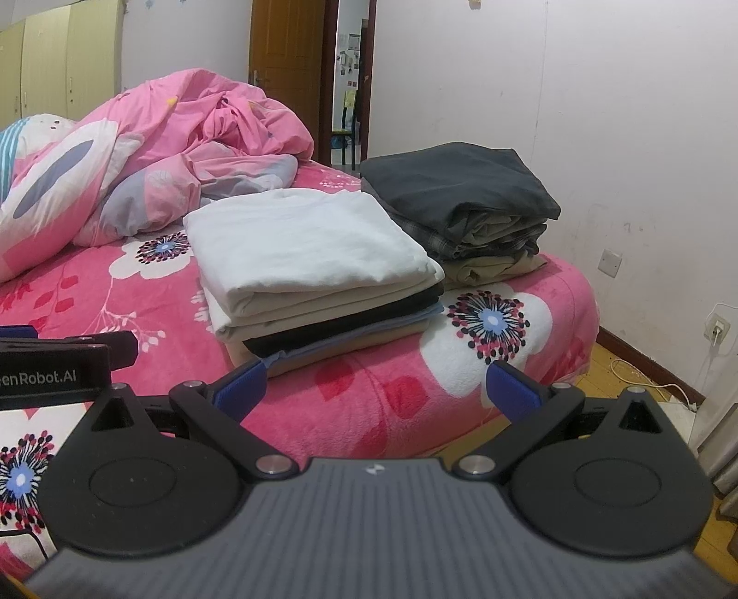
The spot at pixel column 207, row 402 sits 0.079 m from the camera.
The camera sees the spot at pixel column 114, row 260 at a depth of 0.566 m.
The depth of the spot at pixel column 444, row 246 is 0.424 m.
